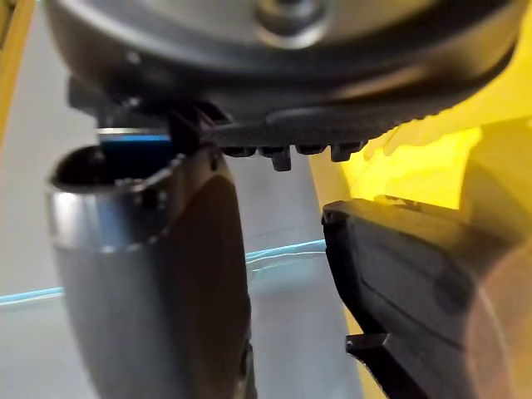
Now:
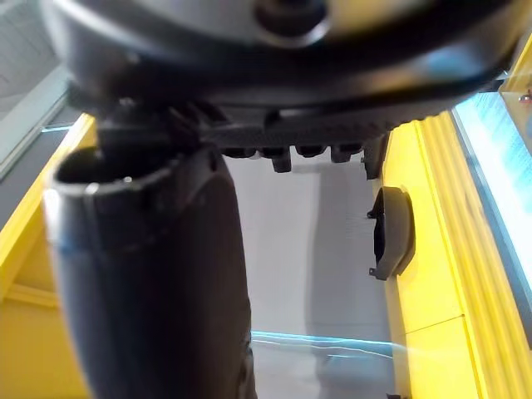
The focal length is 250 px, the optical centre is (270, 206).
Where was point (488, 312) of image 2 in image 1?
out of view
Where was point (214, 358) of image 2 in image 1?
on the gripper
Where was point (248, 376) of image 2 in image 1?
on the gripper
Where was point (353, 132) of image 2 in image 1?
on the gripper
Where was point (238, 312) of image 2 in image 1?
on the gripper
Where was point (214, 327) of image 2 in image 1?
on the gripper
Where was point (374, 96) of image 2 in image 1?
on the gripper
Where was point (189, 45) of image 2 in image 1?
on the gripper
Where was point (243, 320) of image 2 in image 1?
on the gripper
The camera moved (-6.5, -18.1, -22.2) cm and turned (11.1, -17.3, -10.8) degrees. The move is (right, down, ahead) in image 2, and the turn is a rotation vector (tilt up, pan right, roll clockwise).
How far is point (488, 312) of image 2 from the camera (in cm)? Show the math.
Match in image 1: out of view, so can't triangulate
Depth by eye ≈ 22.9 cm
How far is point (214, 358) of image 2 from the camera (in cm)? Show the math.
Match in image 1: it moves with the camera, so can't triangulate
Depth by eye ≈ 6.5 cm
